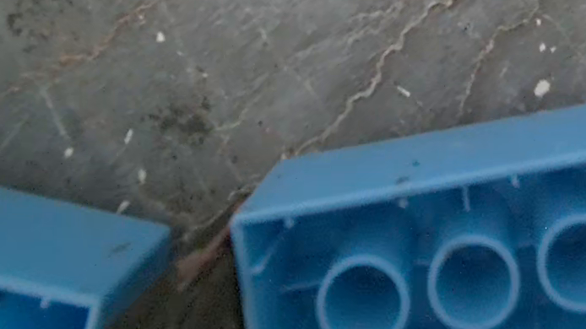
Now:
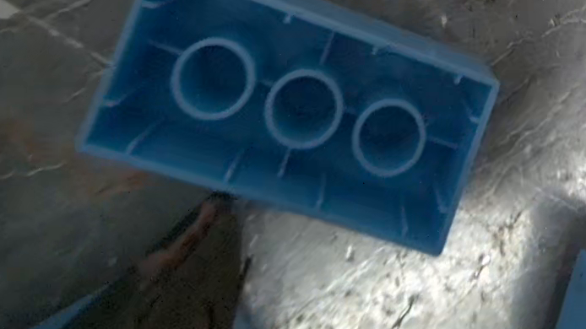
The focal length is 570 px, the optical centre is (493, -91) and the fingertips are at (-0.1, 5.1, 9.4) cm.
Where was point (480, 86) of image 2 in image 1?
[75, 309]
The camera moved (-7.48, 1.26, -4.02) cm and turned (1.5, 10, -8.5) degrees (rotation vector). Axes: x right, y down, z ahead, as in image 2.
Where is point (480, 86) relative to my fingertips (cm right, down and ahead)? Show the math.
Same point in image 1: (75, 309)
Lens distortion: small
Corrected for the turn = (75, 309) rotated by (-1.5, -10, 8.5) degrees = (-186, 318)
Parallax in x = -186 − 480 = -666 px
Pixels from centre = -186 − 493 = -679 px
Depth = (focal length × move right − pixels from centre × move ahead) ÷ parallax = (570 × (-7.48) − (-679) × (-4.02)) ÷ (-666) = (-4263.6 − 2729.58) ÷ (-666) = -6993.18 ÷ (-666) = 10.5 cm
Right of the camera ≈ -0.2 cm
Down from the camera ≈ 3.1 cm
Offset = (right, down, depth) − fingertips = (-0.2, 3.1, 10.5) − (-0.1, 5.1, 9.4) = (-0.1, -2.0, 1.1) cm
Between the fingers? no
